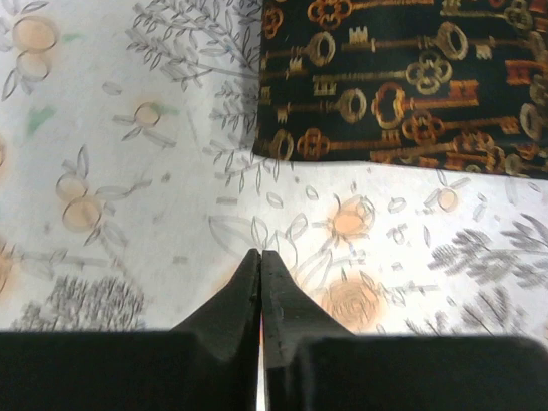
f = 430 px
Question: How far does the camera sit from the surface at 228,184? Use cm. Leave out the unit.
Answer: 16.6

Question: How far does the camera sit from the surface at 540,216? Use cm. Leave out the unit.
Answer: 21.1

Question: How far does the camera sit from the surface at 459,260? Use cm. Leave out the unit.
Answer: 20.2

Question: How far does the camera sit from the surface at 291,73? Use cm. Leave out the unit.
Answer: 12.4

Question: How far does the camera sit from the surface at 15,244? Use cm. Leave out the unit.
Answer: 14.8

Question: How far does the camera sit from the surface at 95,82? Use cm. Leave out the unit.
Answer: 14.7

